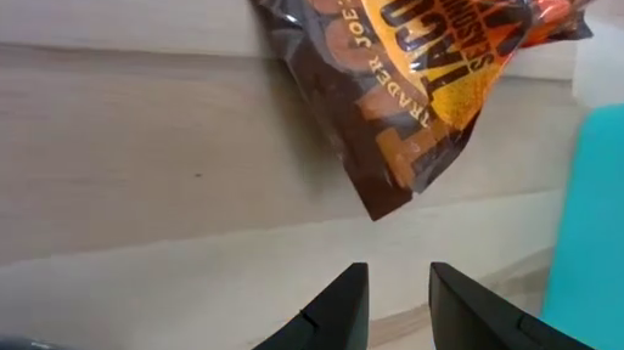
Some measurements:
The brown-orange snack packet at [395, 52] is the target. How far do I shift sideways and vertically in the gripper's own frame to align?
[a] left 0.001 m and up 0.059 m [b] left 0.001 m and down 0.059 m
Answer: a
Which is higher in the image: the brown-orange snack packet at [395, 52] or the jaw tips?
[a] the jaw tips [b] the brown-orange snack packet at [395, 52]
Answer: b
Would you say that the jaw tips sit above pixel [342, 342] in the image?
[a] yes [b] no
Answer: a
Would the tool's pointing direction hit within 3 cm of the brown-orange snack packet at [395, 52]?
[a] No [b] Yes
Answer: a
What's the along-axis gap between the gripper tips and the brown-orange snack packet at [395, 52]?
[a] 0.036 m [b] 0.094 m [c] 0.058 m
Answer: a
